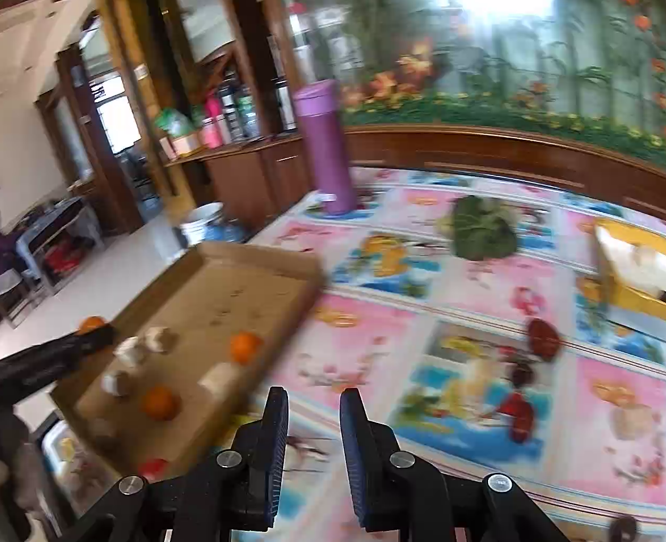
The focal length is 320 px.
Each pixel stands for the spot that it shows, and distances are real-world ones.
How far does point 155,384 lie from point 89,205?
384.1 centimetres

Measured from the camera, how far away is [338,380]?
0.870 ft

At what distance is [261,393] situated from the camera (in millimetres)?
265

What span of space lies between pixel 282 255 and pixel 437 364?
218mm

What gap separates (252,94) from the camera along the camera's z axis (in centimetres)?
143.9

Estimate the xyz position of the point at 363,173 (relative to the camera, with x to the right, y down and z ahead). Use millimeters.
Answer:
(65, -206, 661)

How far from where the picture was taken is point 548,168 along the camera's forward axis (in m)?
0.981

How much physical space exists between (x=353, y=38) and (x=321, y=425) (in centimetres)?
144.4

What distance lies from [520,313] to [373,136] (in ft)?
3.892

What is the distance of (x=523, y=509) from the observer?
0.050 metres

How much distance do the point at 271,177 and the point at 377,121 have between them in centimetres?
57.8

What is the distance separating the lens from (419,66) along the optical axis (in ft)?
3.481

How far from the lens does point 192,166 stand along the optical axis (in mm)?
1979

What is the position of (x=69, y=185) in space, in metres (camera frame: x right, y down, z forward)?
(-3.783, -1.421, 3.460)

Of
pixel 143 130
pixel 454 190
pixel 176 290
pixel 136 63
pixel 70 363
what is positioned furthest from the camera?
pixel 143 130

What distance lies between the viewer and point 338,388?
0.258 meters

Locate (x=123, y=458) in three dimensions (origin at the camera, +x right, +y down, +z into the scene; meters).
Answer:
(-0.188, 0.164, 0.209)

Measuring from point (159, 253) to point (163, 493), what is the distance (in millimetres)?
2866

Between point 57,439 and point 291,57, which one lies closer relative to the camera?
point 57,439

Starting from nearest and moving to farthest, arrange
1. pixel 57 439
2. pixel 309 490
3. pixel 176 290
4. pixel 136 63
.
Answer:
pixel 309 490, pixel 57 439, pixel 176 290, pixel 136 63

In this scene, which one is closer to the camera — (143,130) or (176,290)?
(176,290)

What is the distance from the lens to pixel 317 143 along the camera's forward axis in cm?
48.0

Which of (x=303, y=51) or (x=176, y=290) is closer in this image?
(x=176, y=290)
